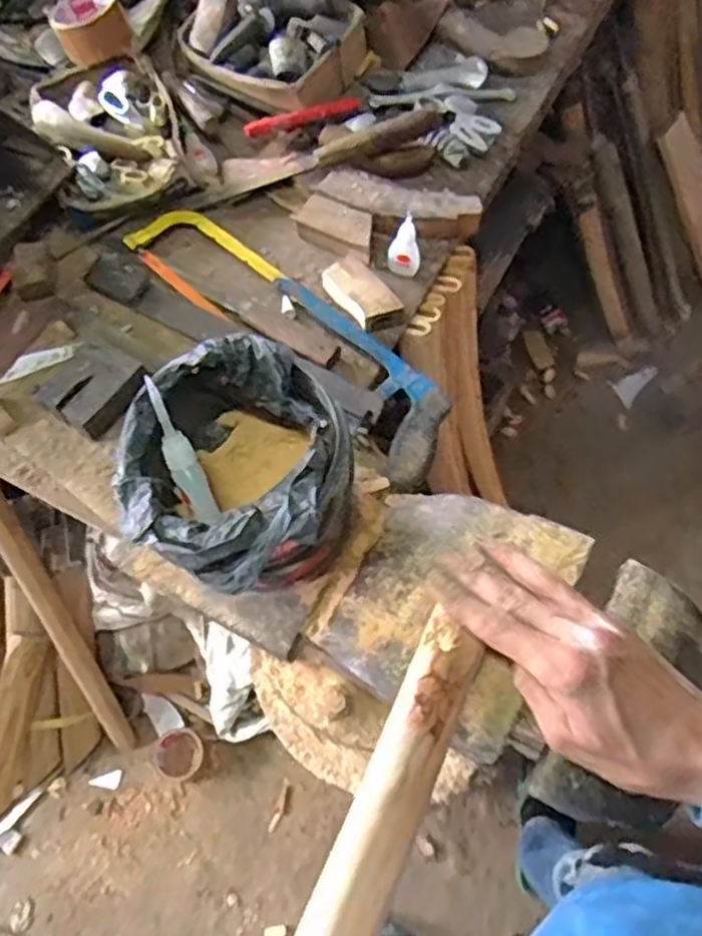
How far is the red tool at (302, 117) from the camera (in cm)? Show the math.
Edge pixels: (244, 132), (362, 103)
Physical size across the line of sight ≈ 14.6 cm
Size in pixels = √((362 − 244)² + (132 − 103)²) = 122 px
Focal length ≈ 730 px
Distance from the camera = focal length × physical size / size in pixels = 730 × 14.6 / 122 = 87.4 cm
